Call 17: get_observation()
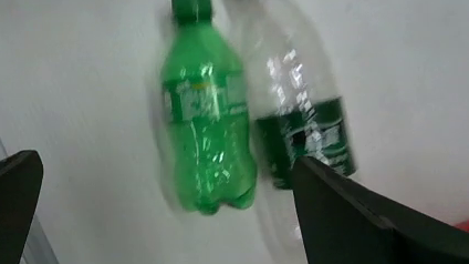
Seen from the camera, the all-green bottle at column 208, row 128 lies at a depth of 30 cm.
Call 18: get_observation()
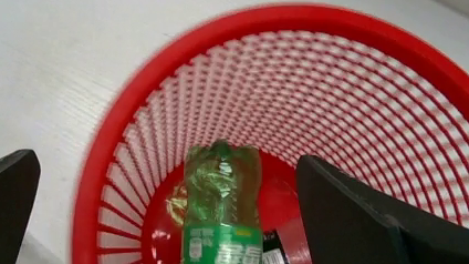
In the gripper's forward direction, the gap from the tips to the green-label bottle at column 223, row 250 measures 3 cm.
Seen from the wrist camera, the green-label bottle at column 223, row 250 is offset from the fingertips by 3 cm right.
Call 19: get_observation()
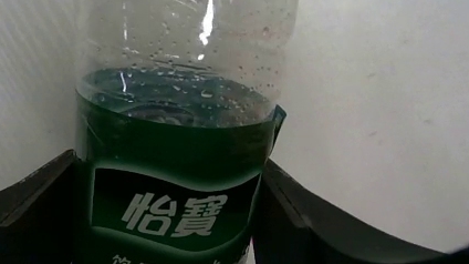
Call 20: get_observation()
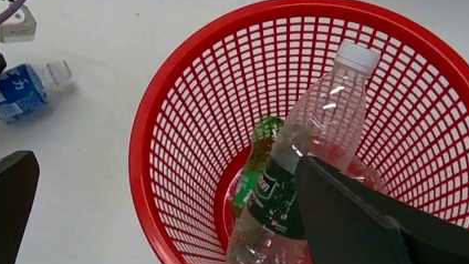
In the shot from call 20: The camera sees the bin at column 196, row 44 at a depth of 35 cm.
